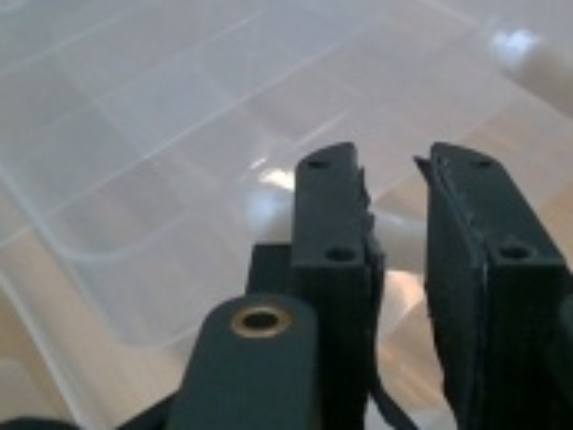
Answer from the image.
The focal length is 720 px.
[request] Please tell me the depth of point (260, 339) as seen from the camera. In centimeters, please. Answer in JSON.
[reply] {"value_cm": 6.6}
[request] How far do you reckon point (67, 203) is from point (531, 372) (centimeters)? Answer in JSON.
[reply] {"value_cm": 20.5}
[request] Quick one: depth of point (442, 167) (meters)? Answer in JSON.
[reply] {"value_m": 0.095}
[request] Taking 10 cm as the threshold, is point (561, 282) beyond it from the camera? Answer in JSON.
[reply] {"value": false}
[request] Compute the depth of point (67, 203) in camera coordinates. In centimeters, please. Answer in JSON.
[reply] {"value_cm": 25.3}
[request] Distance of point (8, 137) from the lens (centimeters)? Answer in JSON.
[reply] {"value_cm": 27.3}
